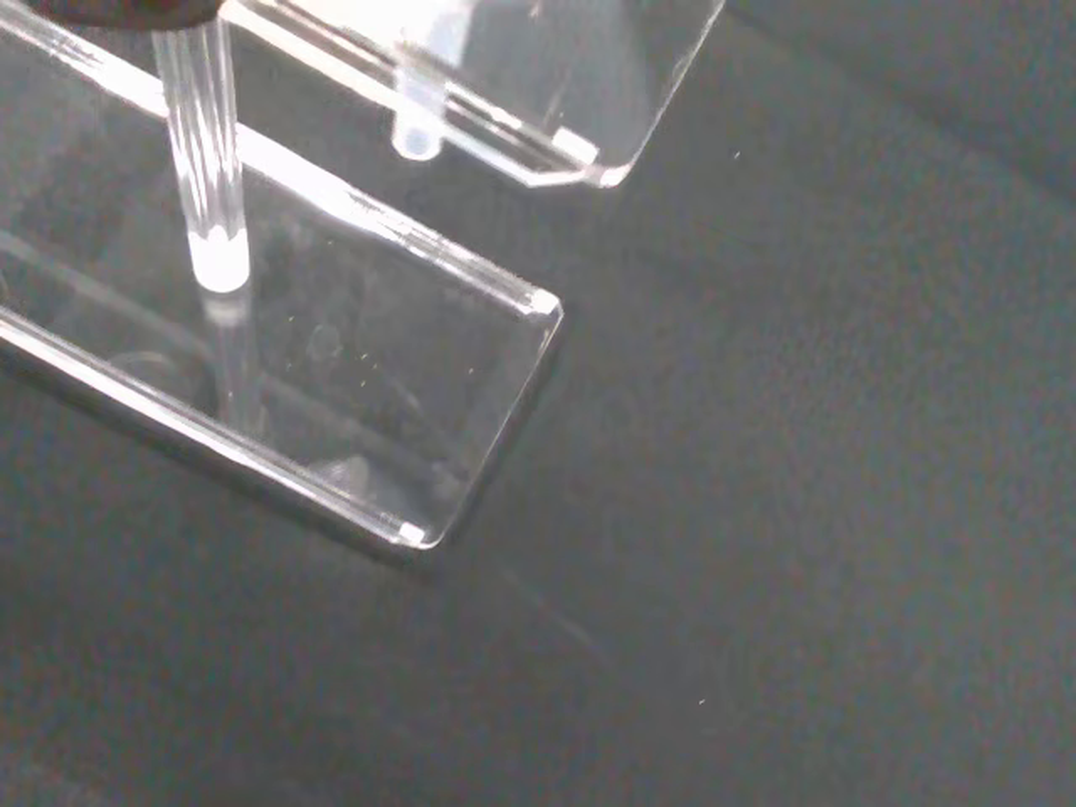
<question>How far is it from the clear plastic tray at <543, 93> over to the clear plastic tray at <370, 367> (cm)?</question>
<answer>18.6 cm</answer>
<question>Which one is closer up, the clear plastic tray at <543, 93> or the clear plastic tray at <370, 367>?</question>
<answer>the clear plastic tray at <543, 93></answer>
